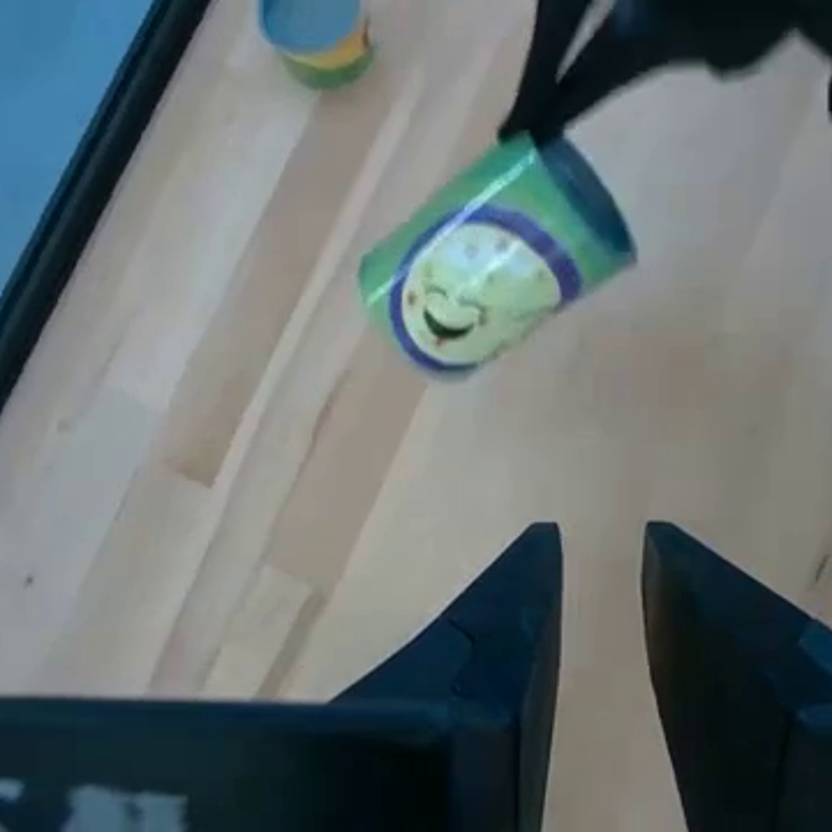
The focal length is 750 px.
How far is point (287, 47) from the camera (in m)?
0.441
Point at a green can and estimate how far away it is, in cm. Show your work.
Location: (516, 241)
Edge pixels: (446, 189), (537, 322)
Span in the image = √((537 − 446)² + (322 − 189)²) = 161 px
Real span ≈ 5.6 cm
Depth = focal length × real span ÷ span in the image = 750 × 5.6 ÷ 161 = 26.1 cm
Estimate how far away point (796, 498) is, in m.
0.403
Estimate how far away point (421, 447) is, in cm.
42.8
